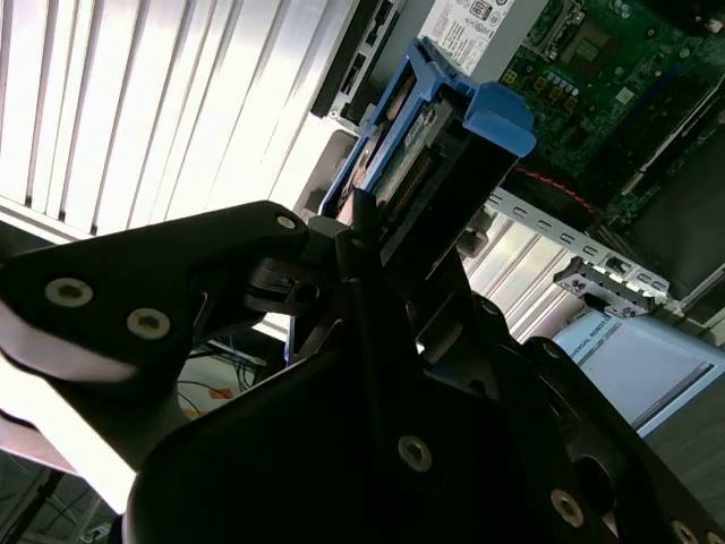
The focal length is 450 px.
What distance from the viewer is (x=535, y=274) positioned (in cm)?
54.9

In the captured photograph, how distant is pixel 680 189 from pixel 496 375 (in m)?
0.47

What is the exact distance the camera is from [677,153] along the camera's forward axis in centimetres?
44.3

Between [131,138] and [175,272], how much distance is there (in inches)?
19.03

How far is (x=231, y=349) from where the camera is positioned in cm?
147.3

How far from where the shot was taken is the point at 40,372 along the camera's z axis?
0.07m

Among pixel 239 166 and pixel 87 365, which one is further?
pixel 239 166

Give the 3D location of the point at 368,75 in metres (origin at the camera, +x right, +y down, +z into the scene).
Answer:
(0.005, -0.127, 0.293)

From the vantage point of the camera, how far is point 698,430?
6.213 feet

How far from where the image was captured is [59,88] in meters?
0.46

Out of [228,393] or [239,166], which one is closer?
[239,166]

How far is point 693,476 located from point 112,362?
8.867ft

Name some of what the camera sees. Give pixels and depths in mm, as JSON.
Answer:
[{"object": "disk", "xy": [452, 126], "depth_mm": 127}]

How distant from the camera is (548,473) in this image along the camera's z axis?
7.4 centimetres

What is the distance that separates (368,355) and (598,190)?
0.42m

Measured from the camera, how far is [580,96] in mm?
424

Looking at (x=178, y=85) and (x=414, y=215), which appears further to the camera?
(x=178, y=85)

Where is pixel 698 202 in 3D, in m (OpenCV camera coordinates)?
(0.317, -0.063, 0.417)
